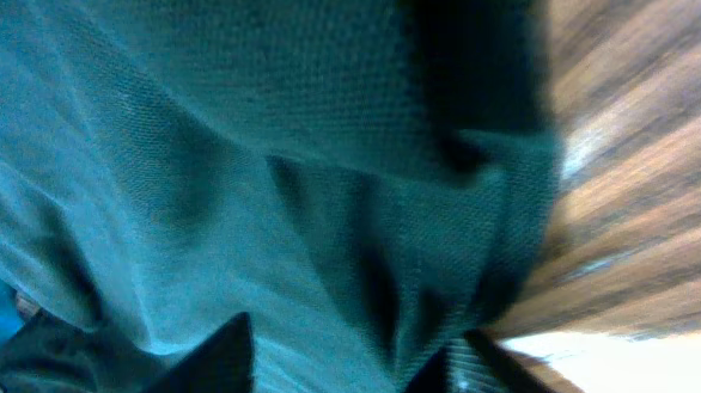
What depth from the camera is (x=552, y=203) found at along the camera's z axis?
62mm

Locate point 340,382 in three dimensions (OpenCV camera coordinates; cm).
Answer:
(-0.3, 6.4, 13.3)

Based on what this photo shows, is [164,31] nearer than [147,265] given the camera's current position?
Yes

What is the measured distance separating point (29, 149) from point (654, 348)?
0.220 m

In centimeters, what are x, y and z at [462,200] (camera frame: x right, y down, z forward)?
(1.9, 0.1, 6.6)

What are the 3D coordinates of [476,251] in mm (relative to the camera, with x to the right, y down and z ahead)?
(23, 10, 70)

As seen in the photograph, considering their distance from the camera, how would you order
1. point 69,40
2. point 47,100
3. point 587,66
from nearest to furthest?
point 587,66, point 69,40, point 47,100

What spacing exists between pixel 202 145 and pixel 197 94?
25 millimetres

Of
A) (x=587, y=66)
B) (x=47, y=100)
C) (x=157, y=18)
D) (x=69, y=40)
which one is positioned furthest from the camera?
(x=47, y=100)

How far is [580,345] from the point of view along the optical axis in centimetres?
7.7

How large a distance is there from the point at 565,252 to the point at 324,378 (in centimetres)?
10.1

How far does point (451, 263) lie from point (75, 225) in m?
0.198

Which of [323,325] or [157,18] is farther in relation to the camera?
[323,325]

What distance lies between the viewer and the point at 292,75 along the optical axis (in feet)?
0.212

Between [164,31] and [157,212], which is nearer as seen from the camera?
[164,31]

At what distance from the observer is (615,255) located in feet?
0.202

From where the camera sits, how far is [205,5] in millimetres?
66

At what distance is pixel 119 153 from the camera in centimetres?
11.3

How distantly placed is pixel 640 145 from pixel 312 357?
11.5 centimetres

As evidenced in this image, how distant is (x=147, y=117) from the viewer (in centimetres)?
10.2

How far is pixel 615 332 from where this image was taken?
70 millimetres

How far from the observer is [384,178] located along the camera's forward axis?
2.88 inches

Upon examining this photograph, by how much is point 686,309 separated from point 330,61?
69mm
